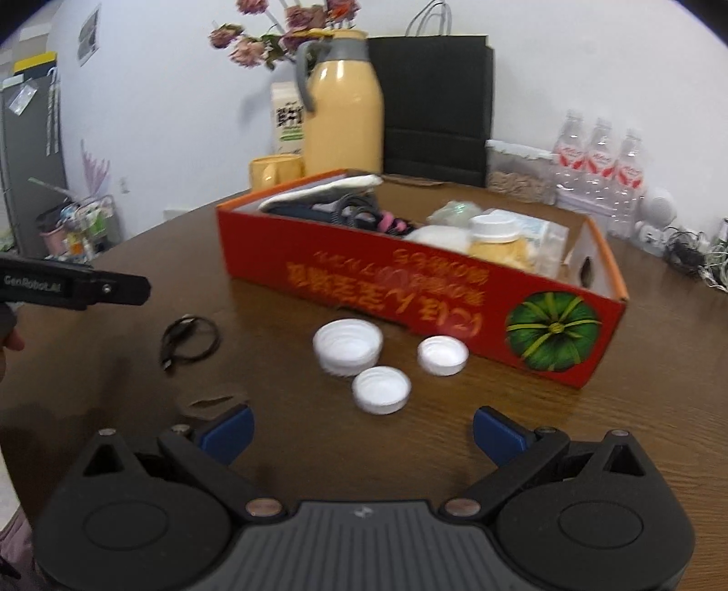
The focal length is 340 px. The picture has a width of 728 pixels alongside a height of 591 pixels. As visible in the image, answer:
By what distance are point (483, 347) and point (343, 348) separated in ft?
0.301

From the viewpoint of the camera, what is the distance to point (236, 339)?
0.232m

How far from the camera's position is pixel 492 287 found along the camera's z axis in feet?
0.615

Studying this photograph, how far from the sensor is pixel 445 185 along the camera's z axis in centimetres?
37.9

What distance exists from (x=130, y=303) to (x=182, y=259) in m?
0.210

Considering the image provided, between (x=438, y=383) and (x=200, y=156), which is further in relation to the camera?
(x=200, y=156)

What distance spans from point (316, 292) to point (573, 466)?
220 mm

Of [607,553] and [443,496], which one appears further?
[443,496]

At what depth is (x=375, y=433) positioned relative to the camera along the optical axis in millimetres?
171

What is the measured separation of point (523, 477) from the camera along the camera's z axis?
65mm

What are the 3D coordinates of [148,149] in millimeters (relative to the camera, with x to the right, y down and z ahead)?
(-896, -736, 1038)

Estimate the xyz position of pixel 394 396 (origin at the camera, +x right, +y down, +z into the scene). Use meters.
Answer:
(0.015, 0.037, 0.180)

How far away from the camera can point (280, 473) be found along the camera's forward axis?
0.149 m

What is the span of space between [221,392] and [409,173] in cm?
54.7

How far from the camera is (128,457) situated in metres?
0.063

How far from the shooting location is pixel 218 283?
0.302m

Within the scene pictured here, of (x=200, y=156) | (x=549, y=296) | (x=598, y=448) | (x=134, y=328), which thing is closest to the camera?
(x=598, y=448)

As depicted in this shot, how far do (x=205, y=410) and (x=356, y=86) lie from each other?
0.508 meters

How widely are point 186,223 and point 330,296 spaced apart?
36.7 cm

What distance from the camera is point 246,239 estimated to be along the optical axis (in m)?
0.268

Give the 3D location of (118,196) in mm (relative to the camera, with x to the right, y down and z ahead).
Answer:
(-1266, -675, 1295)

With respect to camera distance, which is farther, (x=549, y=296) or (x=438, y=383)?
(x=438, y=383)

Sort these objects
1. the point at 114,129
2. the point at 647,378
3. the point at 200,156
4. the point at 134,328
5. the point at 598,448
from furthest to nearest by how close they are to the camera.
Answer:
the point at 114,129
the point at 200,156
the point at 134,328
the point at 647,378
the point at 598,448
